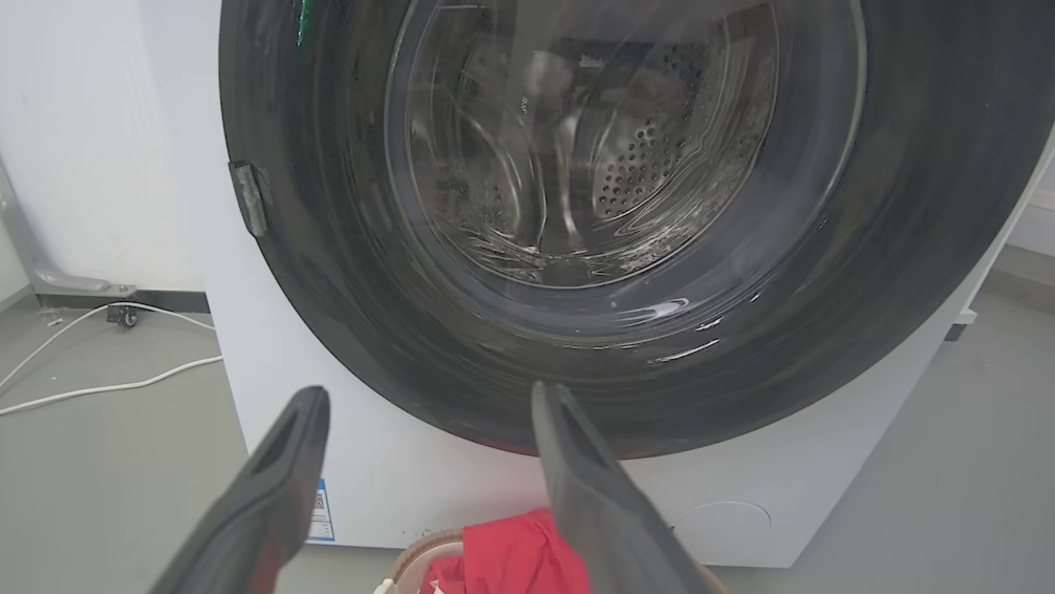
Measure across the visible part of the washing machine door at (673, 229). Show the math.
Actual size ~ 48.7 cm
Endpoints: (249, 229), (1000, 229)
Size in pixels = 1000 - 249 = 751 px
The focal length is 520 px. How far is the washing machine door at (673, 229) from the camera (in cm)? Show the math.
Distance from the camera = focal length * actual size / size in pixels = 520 * 48.7 / 751 = 33.7 cm
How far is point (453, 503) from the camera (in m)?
0.549
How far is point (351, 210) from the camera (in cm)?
35.7
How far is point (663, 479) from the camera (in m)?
0.511
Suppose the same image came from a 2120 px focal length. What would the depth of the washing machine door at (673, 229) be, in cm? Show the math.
Distance from the camera = focal length * actual size / size in pixels = 2120 * 48.7 / 751 = 137.5 cm
